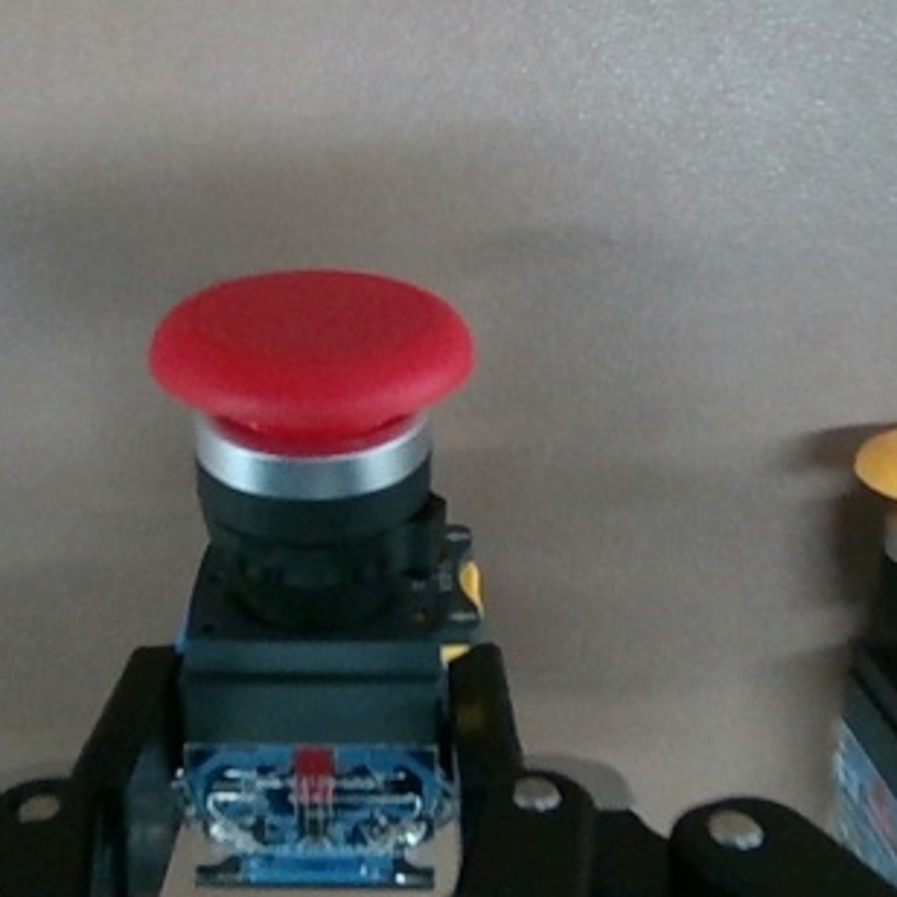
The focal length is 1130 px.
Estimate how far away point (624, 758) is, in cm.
19.7
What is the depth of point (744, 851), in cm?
10.4
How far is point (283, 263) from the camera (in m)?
0.190
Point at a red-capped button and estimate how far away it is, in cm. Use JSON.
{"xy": [313, 362], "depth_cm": 13.9}
